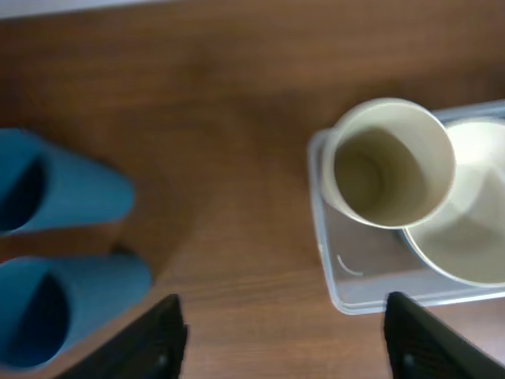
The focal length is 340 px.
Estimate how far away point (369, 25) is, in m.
0.460
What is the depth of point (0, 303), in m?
0.307
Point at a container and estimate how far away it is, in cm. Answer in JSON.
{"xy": [372, 266], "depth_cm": 42.9}
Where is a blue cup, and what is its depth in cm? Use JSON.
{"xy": [26, 187], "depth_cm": 36.6}
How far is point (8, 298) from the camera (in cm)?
31.3
